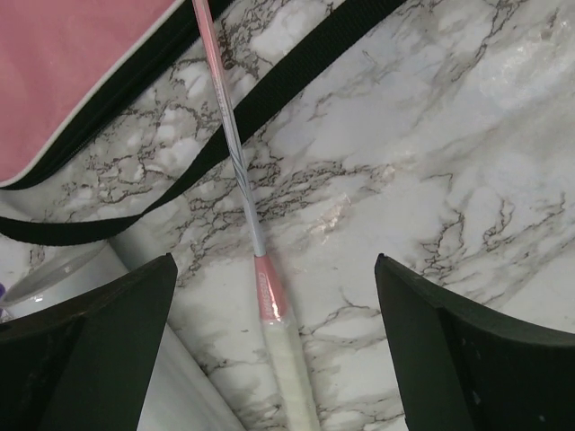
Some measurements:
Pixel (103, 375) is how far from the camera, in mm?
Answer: about 93 millimetres
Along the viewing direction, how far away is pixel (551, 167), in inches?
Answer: about 7.6 inches
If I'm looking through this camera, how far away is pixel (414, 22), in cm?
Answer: about 16.9 centimetres
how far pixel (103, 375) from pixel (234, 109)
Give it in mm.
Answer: about 144 millimetres
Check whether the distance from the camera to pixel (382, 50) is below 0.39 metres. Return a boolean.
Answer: true
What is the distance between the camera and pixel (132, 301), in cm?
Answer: about 10.9 centimetres
